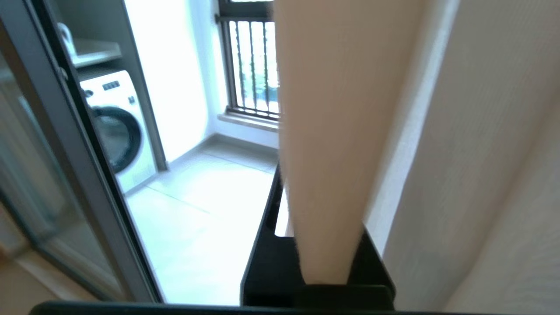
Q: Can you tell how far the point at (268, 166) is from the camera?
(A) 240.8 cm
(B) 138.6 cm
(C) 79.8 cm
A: A
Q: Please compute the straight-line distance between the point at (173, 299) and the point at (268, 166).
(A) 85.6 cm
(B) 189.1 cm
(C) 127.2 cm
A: C
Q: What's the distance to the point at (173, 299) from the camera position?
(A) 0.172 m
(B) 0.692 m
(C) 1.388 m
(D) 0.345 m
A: C
